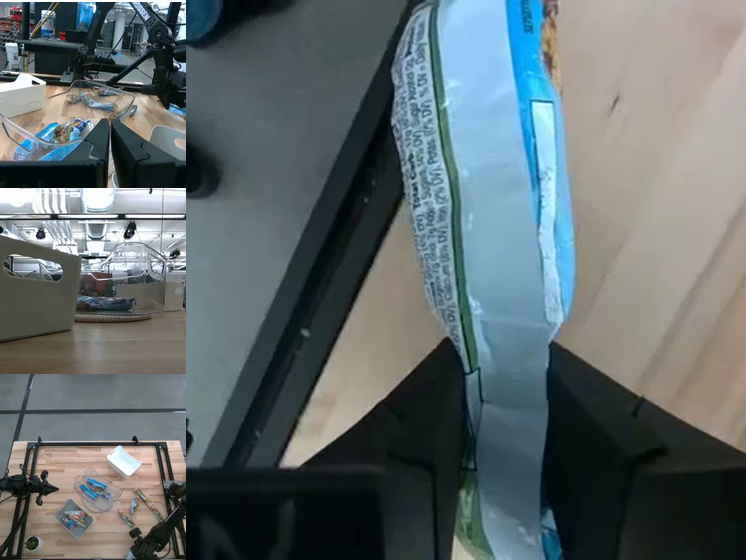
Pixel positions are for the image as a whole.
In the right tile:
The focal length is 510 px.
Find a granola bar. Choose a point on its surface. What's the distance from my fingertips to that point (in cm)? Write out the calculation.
Where the fingertips would meet: at (508, 365), depth ≈ 10.9 cm
Granola bar: at (485, 202), depth ≈ 8.4 cm
Ahead = object depth − fingertip depth = 8.4 − 10.9 = -2.5 cm
Right of the fingertips ≈ -0.6 cm
Down from the fingertips ≈ -3.1 cm
Total distance = √(ahead² + right² + down²) = √((-2.5)² + (-0.6)² + (-3.1)²) = 4.0 cm
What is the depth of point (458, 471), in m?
0.09
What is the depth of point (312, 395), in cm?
12.9
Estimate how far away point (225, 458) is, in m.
0.13
